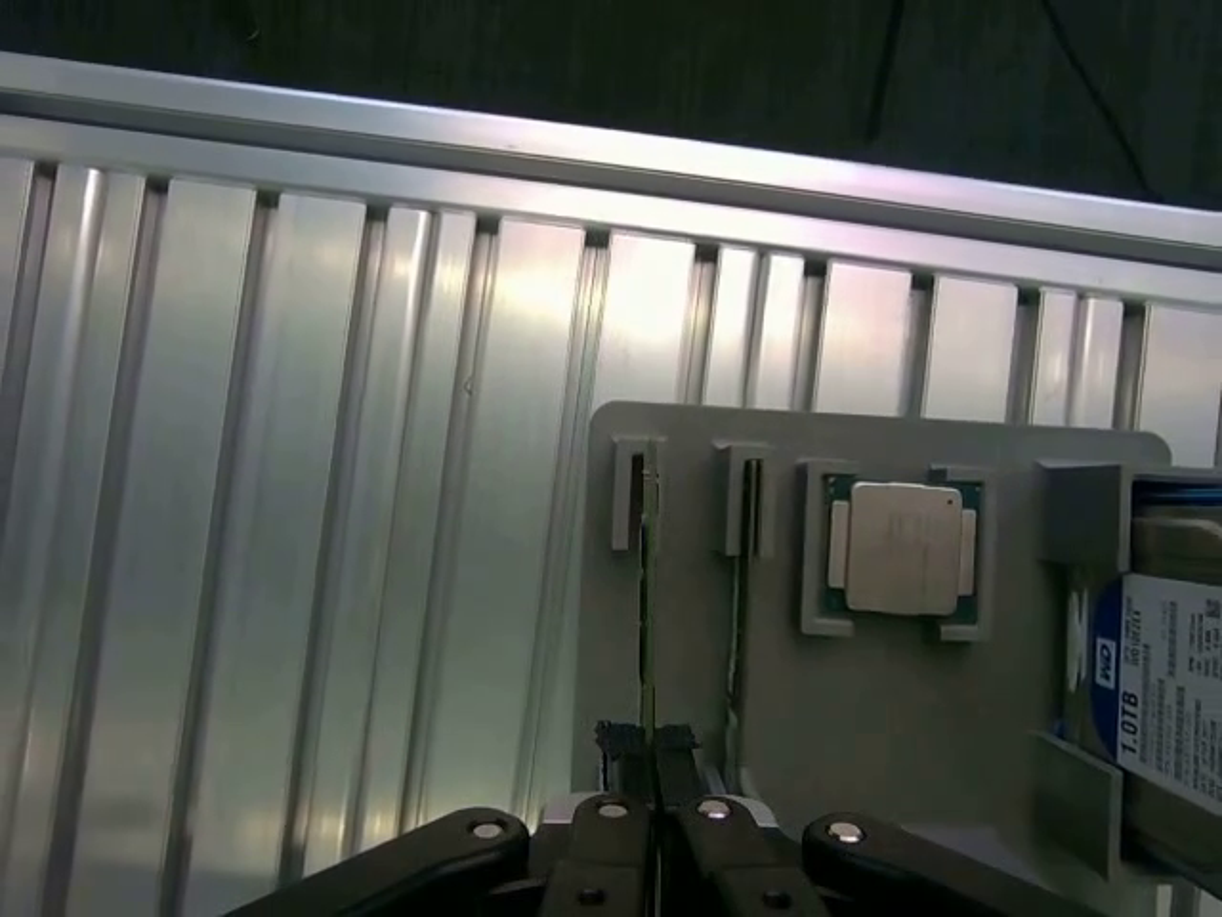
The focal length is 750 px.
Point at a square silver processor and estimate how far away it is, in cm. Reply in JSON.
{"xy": [905, 526], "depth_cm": 24.6}
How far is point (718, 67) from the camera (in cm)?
112.7
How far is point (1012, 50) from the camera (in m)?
1.143
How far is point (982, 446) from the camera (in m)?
0.261
